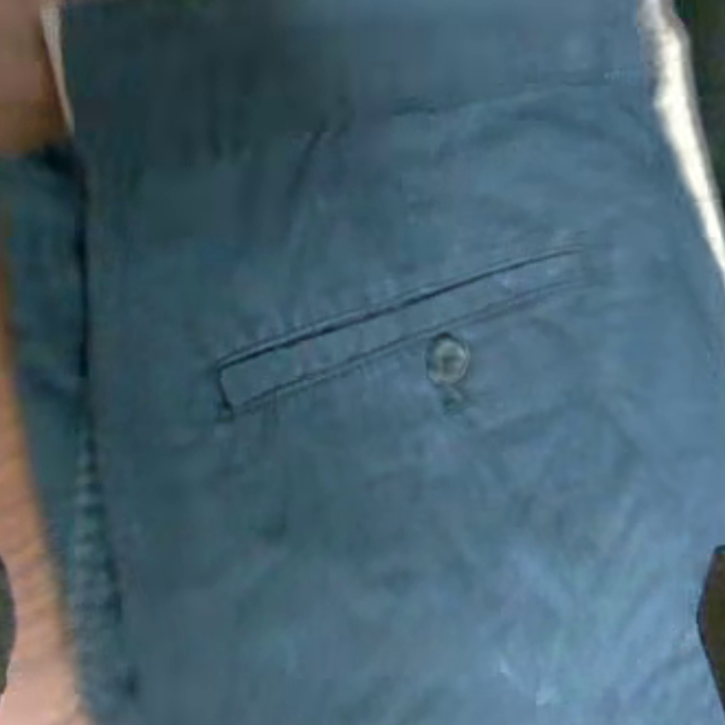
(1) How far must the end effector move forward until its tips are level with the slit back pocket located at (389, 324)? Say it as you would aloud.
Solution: one hundred twenty-nine millimetres
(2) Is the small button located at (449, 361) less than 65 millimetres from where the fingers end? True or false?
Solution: false
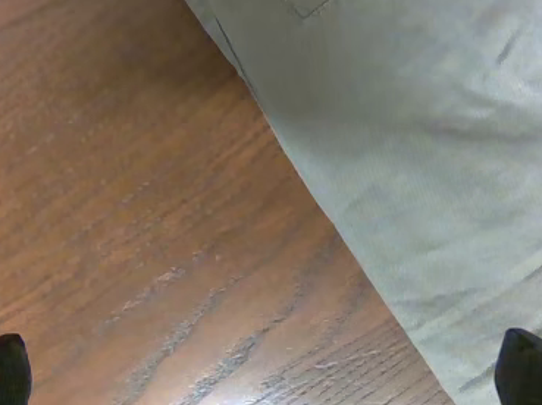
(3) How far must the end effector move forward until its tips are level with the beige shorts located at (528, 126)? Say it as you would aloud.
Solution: one hundred nine millimetres
